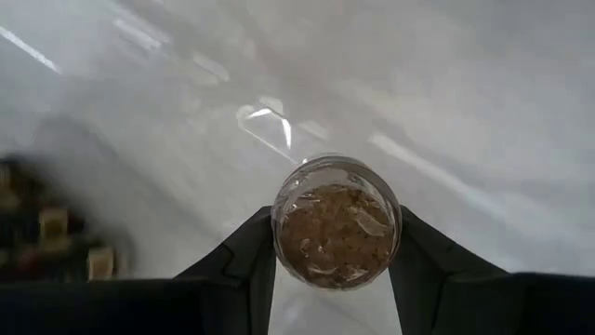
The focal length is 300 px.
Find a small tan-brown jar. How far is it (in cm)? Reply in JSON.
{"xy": [337, 221], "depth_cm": 8.5}
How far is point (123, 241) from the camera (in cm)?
24.6
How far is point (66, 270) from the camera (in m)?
0.194
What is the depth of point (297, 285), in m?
0.215
